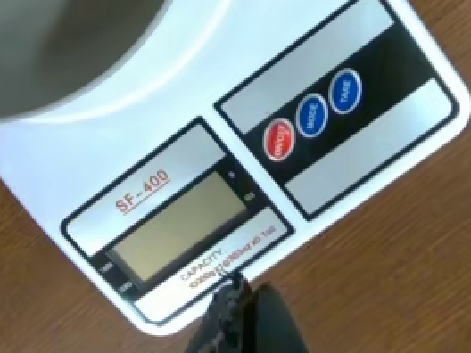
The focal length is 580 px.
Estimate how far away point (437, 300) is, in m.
0.23
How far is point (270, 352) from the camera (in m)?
0.07
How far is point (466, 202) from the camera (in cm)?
22.4
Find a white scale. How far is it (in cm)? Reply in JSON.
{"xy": [288, 95], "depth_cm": 20.1}
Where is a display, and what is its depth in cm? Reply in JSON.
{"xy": [209, 204], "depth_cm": 21.1}
